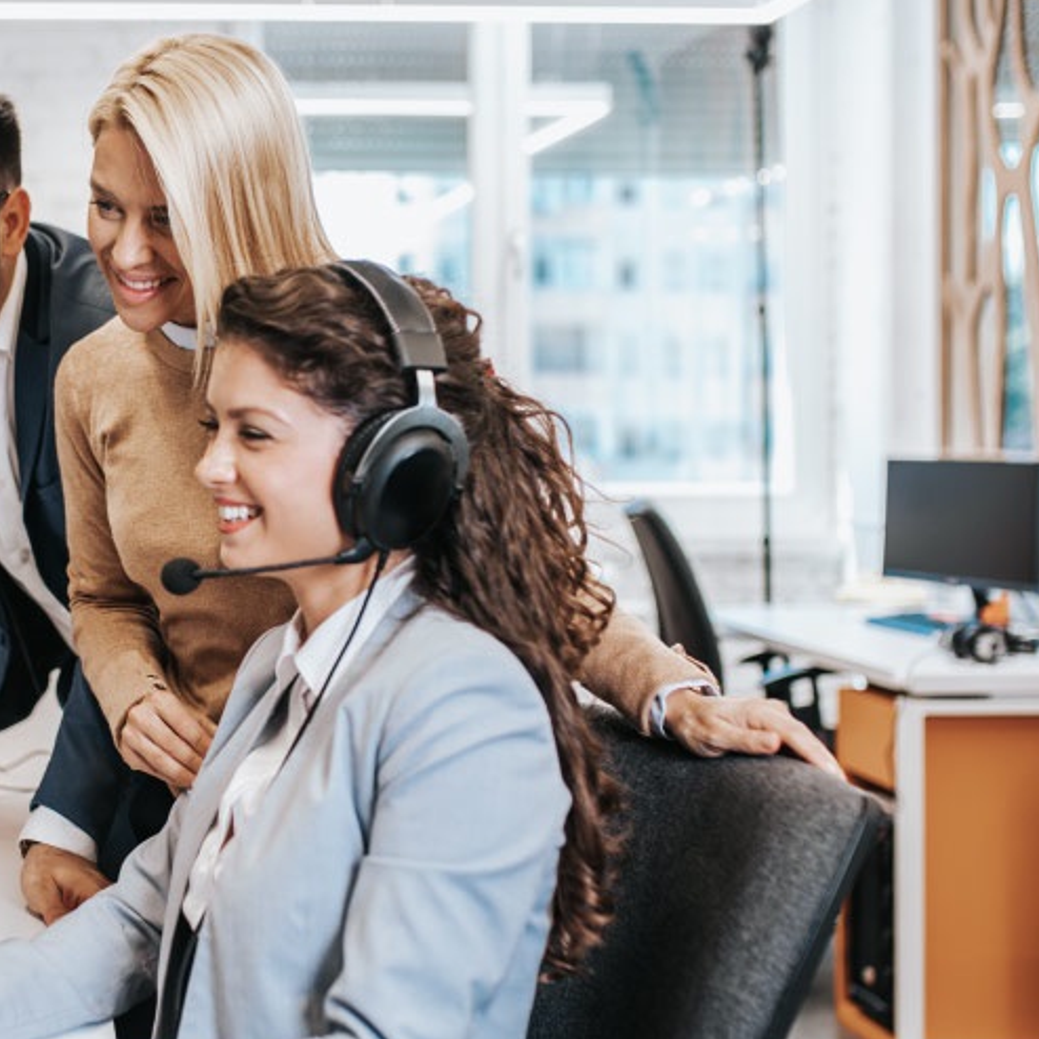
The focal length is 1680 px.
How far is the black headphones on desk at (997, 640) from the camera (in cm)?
317.6
